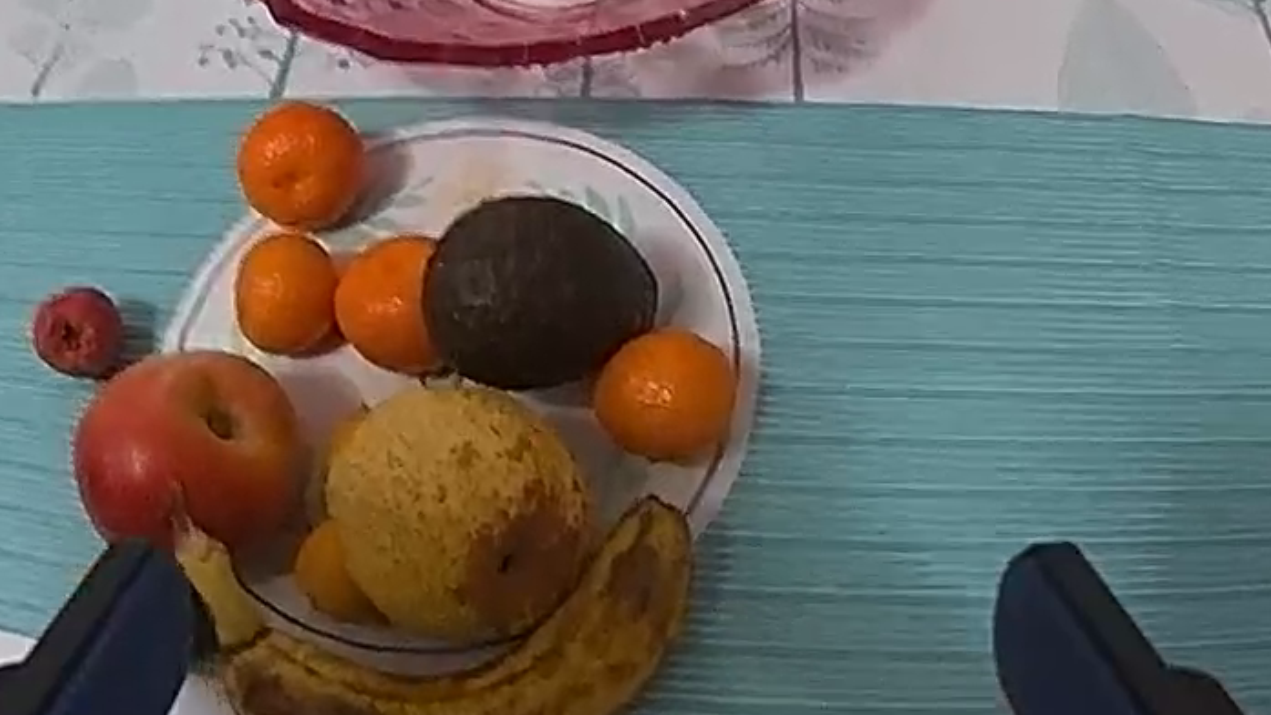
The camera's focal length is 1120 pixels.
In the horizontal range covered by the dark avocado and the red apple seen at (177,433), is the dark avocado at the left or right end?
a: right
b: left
a: right
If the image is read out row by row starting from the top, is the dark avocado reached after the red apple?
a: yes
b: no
b: no
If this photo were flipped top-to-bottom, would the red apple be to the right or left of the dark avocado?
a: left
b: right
a: left
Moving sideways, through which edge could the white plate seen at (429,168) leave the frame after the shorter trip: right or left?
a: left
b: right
a: left
